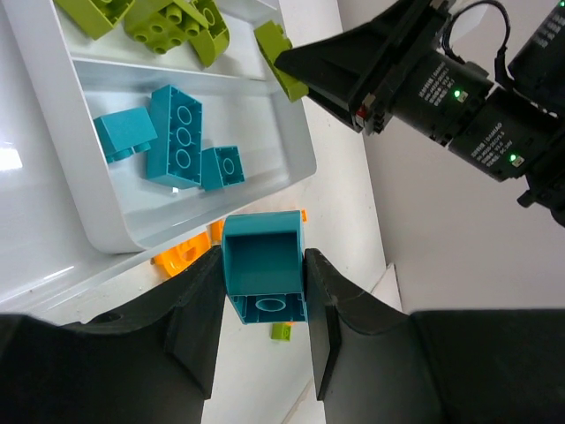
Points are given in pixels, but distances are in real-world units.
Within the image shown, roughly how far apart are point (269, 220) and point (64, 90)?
12.2cm

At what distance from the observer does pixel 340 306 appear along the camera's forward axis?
0.271 ft

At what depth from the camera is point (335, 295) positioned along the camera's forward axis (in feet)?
0.30

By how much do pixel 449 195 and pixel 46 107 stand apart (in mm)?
690

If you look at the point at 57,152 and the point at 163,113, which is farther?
the point at 163,113

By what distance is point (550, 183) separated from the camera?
238mm

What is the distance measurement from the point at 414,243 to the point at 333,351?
724 millimetres

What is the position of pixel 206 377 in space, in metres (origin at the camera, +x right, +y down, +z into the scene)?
(-0.023, 0.047, 0.101)

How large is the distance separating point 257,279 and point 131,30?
195mm

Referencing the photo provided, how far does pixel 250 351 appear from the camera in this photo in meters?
0.31

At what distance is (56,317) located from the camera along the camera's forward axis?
0.18 metres

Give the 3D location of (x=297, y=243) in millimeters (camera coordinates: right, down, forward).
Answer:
(5, 11, 144)

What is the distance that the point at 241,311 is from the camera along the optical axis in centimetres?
15.6

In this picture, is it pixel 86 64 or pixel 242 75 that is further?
pixel 242 75

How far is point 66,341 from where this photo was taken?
0.04 meters

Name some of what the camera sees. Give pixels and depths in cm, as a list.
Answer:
- teal-blue brick (263, 274): 14.1 cm

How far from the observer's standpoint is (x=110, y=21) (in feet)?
0.66

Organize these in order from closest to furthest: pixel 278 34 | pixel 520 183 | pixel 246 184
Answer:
pixel 278 34
pixel 246 184
pixel 520 183
